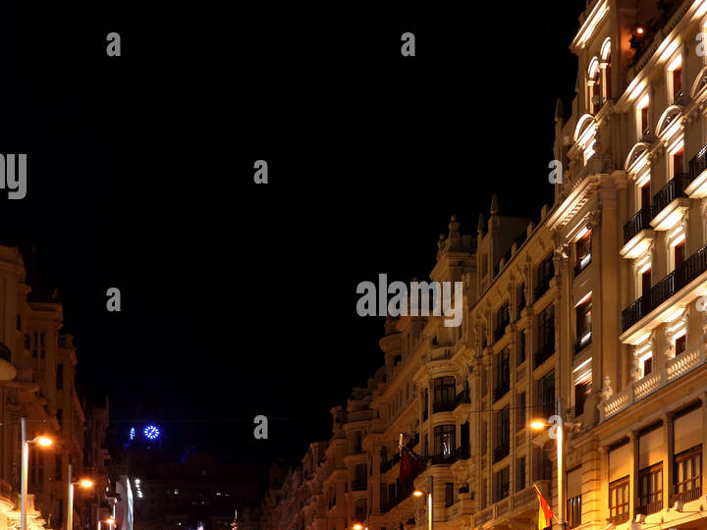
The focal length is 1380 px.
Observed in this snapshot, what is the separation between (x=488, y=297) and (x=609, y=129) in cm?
2353

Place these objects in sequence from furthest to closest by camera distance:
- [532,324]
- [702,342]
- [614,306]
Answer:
1. [532,324]
2. [614,306]
3. [702,342]

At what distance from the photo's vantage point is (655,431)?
160 feet

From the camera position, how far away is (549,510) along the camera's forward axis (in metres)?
52.1

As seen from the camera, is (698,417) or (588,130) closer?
(698,417)

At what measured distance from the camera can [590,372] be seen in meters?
56.7

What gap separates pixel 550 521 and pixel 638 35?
19319 millimetres

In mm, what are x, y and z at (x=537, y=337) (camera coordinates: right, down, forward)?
(8917, 3487, 66478)

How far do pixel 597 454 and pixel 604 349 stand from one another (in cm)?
426

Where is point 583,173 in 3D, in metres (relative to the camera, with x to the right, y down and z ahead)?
(9.56, -3.81, 57.30)

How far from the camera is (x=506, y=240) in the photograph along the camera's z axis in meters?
79.4

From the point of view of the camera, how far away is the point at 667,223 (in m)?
49.3

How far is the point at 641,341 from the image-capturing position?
52143 millimetres

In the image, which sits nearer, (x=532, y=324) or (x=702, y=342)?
(x=702, y=342)

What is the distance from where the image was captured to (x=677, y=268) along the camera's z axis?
48.2m

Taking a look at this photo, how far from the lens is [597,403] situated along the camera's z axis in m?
54.8

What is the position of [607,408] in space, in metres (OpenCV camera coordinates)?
(9.91, 5.60, 53.34)

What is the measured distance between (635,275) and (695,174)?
7.96 meters

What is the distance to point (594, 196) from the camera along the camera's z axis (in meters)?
55.9

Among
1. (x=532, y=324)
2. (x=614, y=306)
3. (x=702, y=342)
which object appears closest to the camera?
(x=702, y=342)

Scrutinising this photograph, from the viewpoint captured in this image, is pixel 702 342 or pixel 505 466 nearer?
pixel 702 342

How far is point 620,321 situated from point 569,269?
6758 millimetres

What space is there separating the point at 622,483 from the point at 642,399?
507 centimetres
